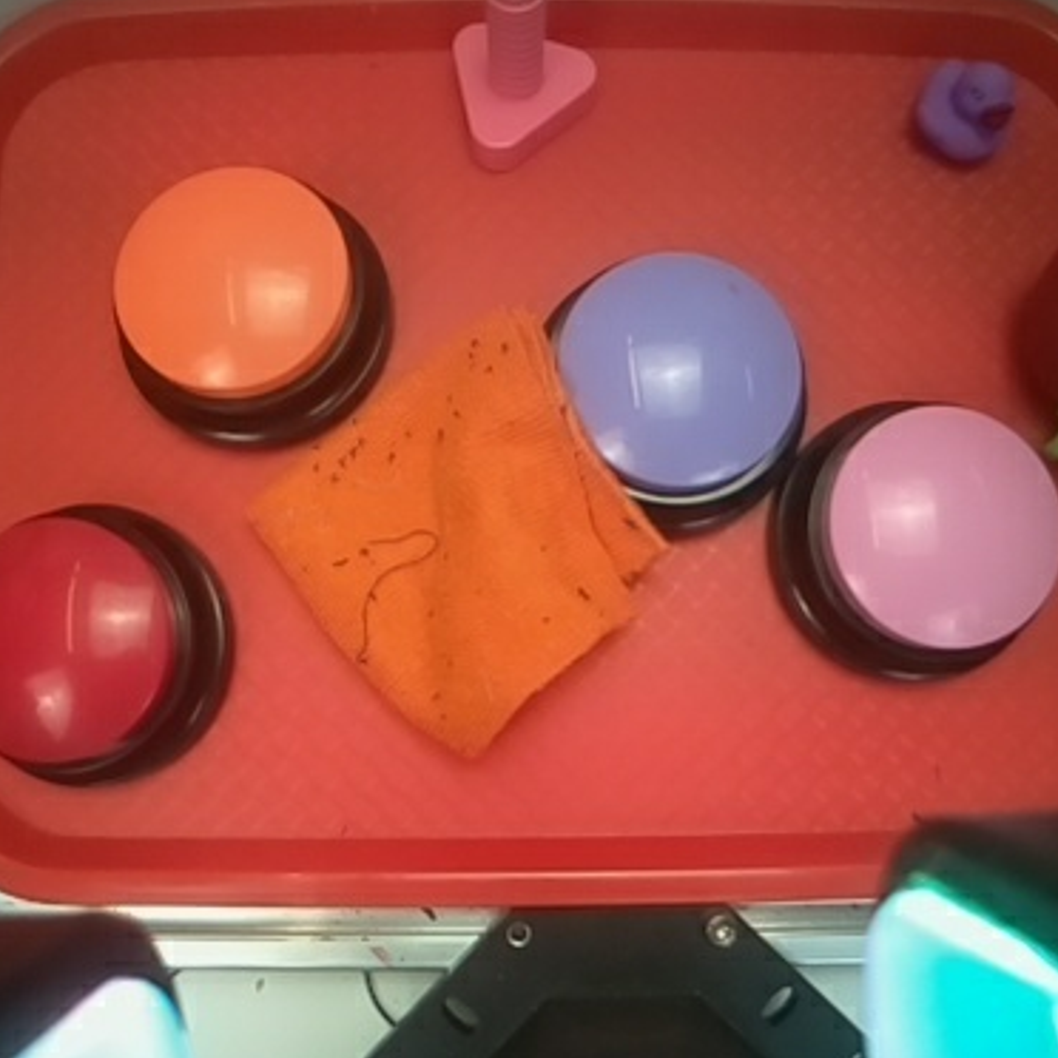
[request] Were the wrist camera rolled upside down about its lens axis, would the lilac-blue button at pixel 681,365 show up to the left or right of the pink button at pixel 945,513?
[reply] Right.
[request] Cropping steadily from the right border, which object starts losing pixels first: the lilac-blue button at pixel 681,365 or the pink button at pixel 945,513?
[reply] The pink button.
